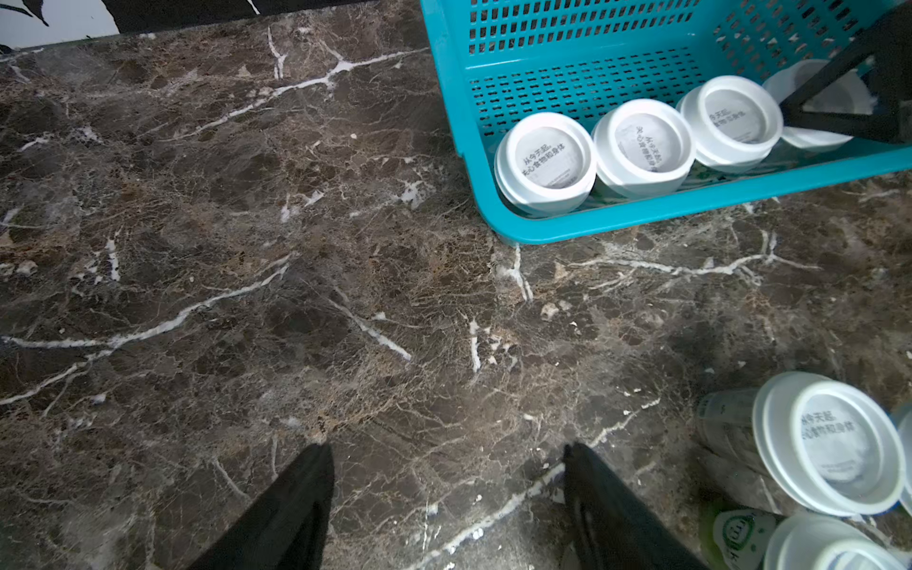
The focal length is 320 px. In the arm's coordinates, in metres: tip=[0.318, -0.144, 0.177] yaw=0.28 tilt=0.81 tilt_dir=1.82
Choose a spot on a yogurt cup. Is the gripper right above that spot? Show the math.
Yogurt cup: pixel (733, 115)
Where the gripper would land: (442, 419)
Error right in the picture ≈ 0.225 m
Error up in the picture ≈ 0.206 m
Picture right, in the arm's axes = (cos(yaw), sin(yaw)) = (cos(0.28), sin(0.28)) = (0.961, 0.276)
Picture up, in the arm's axes = (-sin(yaw), cos(yaw)) = (-0.276, 0.961)
Move = error right × picture right + error up × picture up = 0.225 × (0.961, 0.276) + 0.206 × (-0.276, 0.961) = (0.159, 0.260) m
Target = tip + move = (0.318, -0.144) + (0.159, 0.260) = (0.477, 0.116) m
Length of the move = √(0.159² + 0.260²) = 0.305 m
Lined up (within 0.02 m)? 0.305 ≥ 0.02, so no
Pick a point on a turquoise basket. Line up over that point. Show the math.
Turquoise basket: pixel (571, 58)
Where the gripper would land: (442, 419)
Error right in the picture ≈ 0.142 m
Error up in the picture ≈ 0.341 m
Picture right, in the arm's axes = (cos(yaw), sin(yaw)) = (cos(0.28), sin(0.28)) = (0.961, 0.276)
Picture up, in the arm's axes = (-sin(yaw), cos(yaw)) = (-0.276, 0.961)
Move = error right × picture right + error up × picture up = 0.142 × (0.961, 0.276) + 0.341 × (-0.276, 0.961) = (0.042, 0.367) m
Target = tip + move = (0.318, -0.144) + (0.042, 0.367) = (0.360, 0.223) m
Length of the move = √(0.042² + 0.367²) = 0.369 m
Lined up before moving (within 0.02 m)? 0.369 ≥ 0.02, so no
